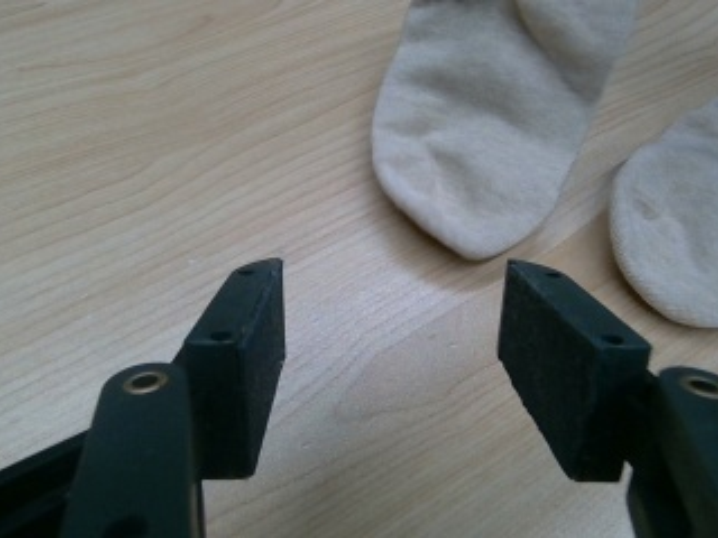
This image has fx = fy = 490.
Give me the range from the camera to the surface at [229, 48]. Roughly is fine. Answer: 10 in
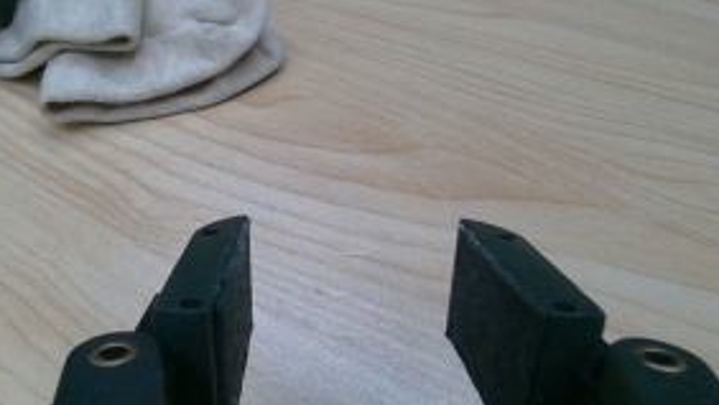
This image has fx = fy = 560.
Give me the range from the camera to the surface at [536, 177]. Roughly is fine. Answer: 7 in
